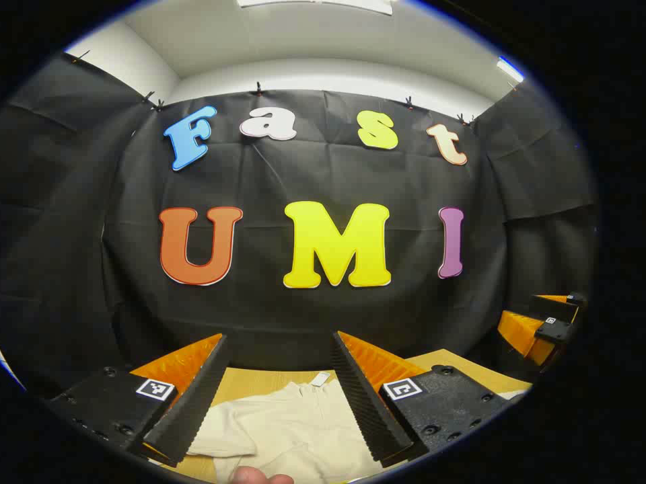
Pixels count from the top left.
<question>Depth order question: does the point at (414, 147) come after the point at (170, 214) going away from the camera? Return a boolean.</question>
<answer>True</answer>
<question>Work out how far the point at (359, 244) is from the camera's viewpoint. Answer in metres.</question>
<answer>Relative to the camera, the point at (359, 244) sits at a depth of 0.68 metres.</answer>
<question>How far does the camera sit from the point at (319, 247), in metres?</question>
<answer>From the viewpoint of this photo, the point at (319, 247) is 0.66 metres away.</answer>
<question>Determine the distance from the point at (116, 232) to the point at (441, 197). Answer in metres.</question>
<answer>The actual distance between the point at (116, 232) and the point at (441, 197) is close to 1.25 metres.</answer>
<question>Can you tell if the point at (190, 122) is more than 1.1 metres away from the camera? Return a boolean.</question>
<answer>False</answer>
